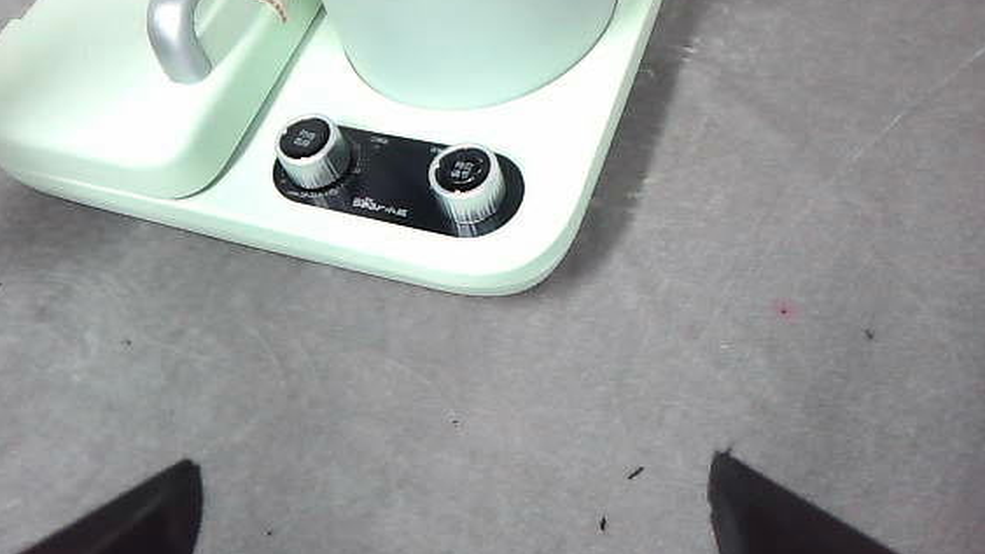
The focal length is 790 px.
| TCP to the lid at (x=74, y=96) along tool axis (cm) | 33.2 |
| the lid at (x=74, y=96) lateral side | left |
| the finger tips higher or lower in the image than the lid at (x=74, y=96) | lower |
